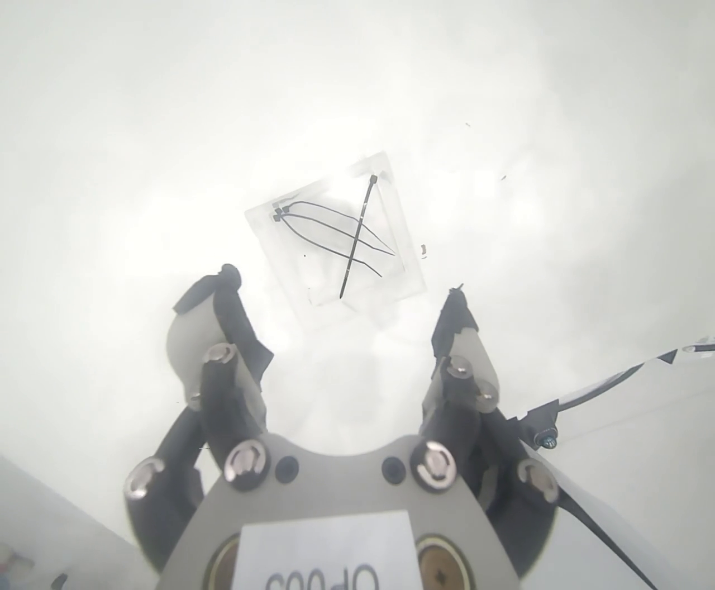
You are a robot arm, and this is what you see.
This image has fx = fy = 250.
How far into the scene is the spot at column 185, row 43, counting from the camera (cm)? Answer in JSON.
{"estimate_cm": 16}
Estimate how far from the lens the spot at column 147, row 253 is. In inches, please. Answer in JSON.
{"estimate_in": 8}
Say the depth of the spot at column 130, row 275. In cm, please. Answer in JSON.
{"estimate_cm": 21}
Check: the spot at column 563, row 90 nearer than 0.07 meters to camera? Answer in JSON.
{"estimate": false}
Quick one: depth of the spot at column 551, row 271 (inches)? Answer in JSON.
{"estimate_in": 8}
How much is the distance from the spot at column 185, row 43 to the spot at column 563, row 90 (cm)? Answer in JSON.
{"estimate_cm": 26}
